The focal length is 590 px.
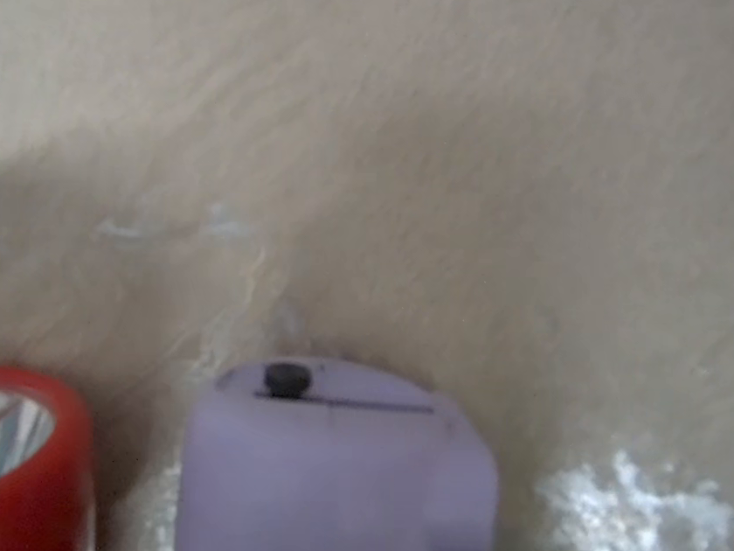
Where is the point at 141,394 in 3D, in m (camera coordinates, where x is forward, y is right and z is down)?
(0.099, -0.039, 0.019)

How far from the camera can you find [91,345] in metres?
0.098

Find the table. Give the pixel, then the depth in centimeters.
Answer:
[378, 19], 8.5 centimeters

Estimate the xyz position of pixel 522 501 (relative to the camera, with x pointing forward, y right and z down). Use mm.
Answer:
(96, 24, 33)

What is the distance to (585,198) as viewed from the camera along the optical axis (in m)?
0.087

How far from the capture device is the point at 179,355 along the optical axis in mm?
97

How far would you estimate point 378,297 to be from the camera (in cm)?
9.2

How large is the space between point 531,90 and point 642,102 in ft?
0.048

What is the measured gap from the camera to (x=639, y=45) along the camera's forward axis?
8.3 cm

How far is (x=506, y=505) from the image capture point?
97mm

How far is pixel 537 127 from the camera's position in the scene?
8.6cm

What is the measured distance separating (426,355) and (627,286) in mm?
30

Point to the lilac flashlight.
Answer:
[315, 471]

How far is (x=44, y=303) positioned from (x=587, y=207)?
89mm

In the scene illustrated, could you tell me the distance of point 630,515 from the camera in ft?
0.313
